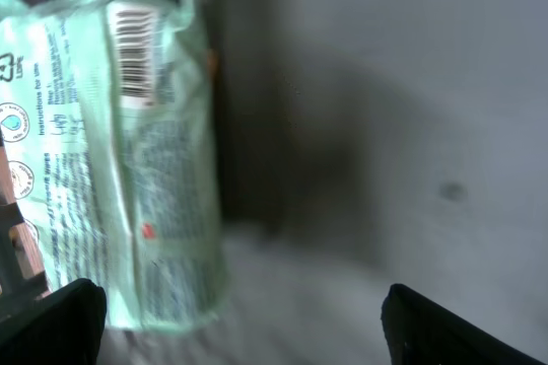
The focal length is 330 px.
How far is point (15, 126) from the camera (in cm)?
10.8
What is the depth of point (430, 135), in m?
0.120
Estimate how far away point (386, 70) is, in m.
0.119
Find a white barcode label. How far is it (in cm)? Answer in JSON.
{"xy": [132, 18], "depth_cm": 9.5}
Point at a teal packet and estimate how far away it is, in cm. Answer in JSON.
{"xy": [98, 76], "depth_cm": 9.8}
